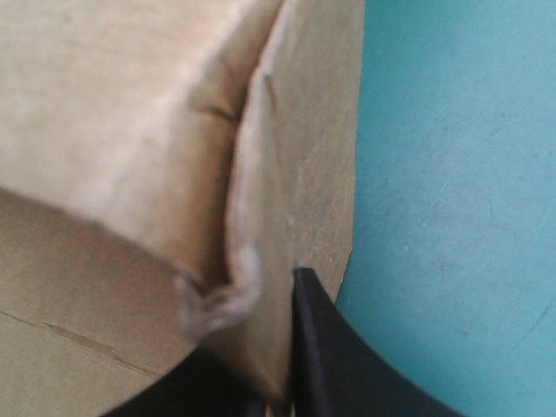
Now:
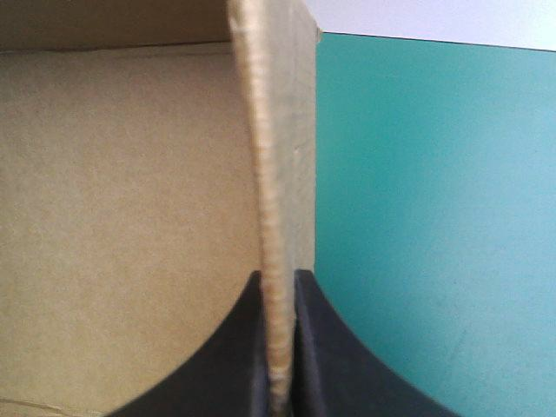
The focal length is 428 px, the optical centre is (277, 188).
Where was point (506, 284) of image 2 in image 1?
out of view
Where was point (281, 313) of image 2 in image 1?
moved
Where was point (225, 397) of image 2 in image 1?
on the gripper
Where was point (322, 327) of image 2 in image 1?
on the gripper
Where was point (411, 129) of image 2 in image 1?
out of view
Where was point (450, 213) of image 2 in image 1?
out of view
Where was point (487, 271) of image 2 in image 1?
out of view
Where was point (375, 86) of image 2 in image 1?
out of view
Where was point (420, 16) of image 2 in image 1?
out of view
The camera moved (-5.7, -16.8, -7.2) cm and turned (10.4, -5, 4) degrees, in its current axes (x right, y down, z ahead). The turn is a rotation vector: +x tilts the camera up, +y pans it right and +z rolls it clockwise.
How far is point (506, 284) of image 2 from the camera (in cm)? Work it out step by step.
In image 1: out of view, so can't triangulate
Estimated depth ≈ 34.4 cm
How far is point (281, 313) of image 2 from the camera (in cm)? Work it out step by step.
In image 1: it moved, so can't triangulate
Estimated depth ≈ 9.3 cm
